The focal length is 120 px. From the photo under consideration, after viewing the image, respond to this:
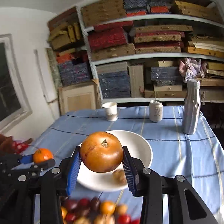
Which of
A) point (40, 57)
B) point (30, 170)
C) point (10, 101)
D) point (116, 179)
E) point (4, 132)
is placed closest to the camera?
point (30, 170)

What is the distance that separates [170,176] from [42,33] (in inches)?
82.92

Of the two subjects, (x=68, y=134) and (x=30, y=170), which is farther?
(x=68, y=134)

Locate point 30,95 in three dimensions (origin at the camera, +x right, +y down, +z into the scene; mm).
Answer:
(-1034, -229, 1220)

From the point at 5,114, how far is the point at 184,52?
2195mm

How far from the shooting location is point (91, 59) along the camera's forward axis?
4.416 feet

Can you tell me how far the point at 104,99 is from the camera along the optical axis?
1568 millimetres

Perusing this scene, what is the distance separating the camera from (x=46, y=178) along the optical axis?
2.23 inches

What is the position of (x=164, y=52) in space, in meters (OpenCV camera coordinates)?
(0.592, -0.654, 1.068)

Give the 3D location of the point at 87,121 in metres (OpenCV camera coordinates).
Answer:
(-0.136, 0.052, 0.647)

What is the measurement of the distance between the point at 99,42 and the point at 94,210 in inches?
54.51

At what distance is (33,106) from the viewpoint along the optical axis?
126.4cm

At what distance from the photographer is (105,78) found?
1443 millimetres

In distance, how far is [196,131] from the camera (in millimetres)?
393

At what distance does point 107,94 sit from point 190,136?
1.247m

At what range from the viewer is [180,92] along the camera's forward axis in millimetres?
1188

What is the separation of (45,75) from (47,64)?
17.5 cm

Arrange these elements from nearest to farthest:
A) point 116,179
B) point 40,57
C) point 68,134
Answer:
point 116,179 → point 68,134 → point 40,57

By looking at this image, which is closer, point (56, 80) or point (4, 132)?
point (4, 132)

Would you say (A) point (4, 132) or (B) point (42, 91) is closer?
(A) point (4, 132)

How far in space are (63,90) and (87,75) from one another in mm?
413

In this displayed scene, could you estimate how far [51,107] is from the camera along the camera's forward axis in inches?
60.66

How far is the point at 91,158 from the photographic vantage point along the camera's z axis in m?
0.095
